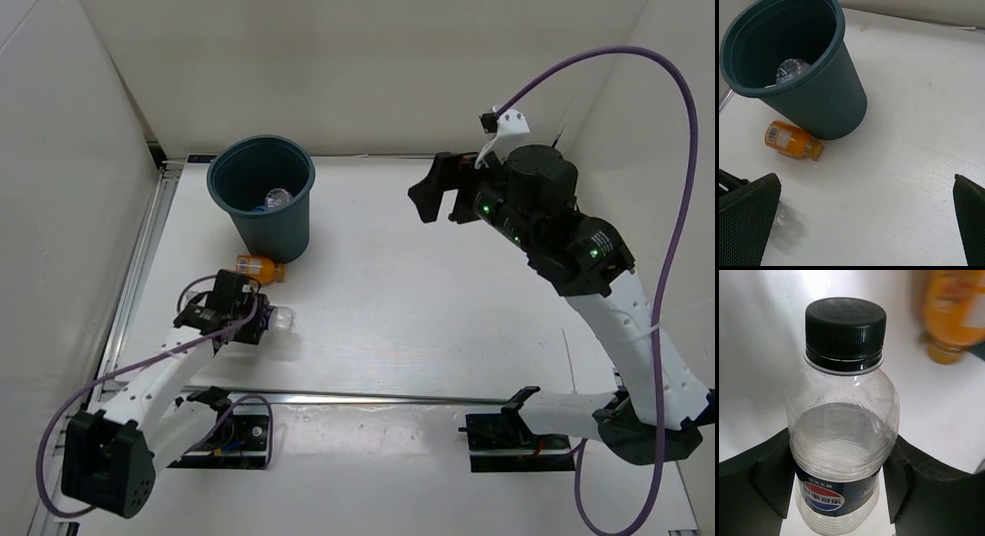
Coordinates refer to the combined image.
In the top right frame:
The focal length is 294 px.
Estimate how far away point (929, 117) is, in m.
0.63
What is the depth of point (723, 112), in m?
0.80
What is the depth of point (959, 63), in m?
0.66
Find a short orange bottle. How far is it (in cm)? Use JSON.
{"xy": [791, 140], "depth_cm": 62.2}
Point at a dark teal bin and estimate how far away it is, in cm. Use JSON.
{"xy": [821, 101], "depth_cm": 51.3}
